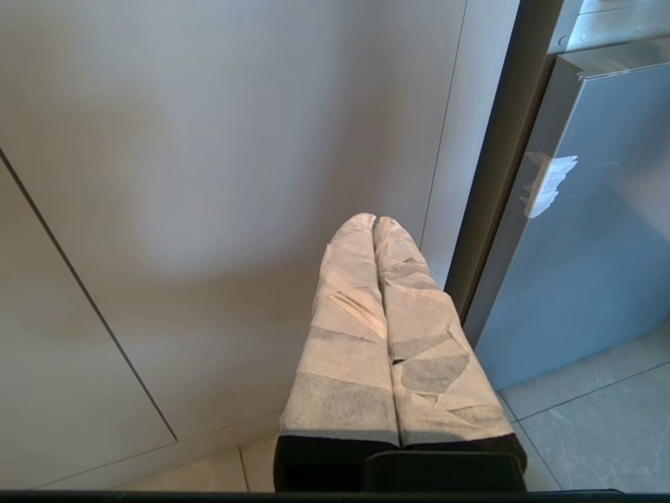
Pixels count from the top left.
depth reading for the white cabinet @ column 165, row 175: 46.8 cm
the spot at column 605, row 336 observed depth: 107.9 cm
straight-line distance the white cabinet @ column 165, row 175 to the spot at column 621, row 377: 116.4 cm
3D dist the spot at column 605, row 336 to the spot at column 576, row 342: 10.6 cm
camera depth of the spot at column 141, row 413: 73.8 cm
